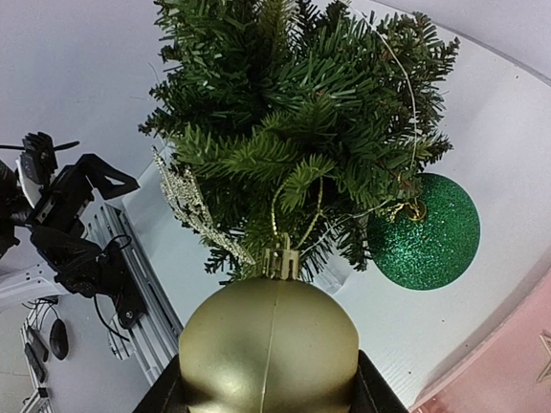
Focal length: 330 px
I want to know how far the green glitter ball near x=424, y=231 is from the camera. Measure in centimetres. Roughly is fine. about 17cm
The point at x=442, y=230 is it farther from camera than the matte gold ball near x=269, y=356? yes
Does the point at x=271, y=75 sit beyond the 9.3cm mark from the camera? yes
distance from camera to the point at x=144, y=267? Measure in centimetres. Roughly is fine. about 61cm
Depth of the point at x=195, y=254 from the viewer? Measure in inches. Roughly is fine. about 22in
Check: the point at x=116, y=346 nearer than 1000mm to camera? yes
